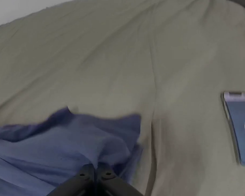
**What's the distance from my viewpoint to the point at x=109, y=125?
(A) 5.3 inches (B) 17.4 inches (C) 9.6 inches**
C

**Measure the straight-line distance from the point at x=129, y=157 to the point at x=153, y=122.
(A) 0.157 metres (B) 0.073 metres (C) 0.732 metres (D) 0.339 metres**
B

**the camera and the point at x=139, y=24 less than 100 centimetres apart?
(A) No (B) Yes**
B

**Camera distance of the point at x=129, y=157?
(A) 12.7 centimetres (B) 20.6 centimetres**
B

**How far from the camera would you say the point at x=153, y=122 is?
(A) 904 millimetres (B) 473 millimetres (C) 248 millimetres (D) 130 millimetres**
C

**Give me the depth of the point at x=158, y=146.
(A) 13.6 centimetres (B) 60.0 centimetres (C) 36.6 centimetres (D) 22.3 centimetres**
D

